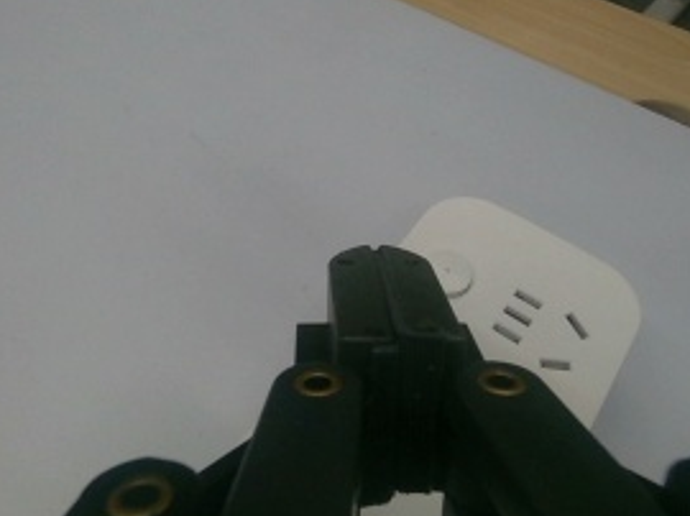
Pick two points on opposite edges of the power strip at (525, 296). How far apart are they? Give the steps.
Physical size ≈ 6.5 cm
Endpoints: (418, 223), (621, 361)
Size in pixels = √((621 − 418)² + (361 − 223)²) = 245 px
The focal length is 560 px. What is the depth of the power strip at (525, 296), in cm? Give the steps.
Depth = focal length × physical size / size in pixels = 560 × 6.5 / 245 = 14.9 cm
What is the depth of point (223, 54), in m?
0.257
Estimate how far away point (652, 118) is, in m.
0.232
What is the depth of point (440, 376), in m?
0.075
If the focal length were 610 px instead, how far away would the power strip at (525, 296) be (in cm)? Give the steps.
Depth = focal length × physical size / size in pixels = 610 × 6.5 / 245 = 16.2 cm
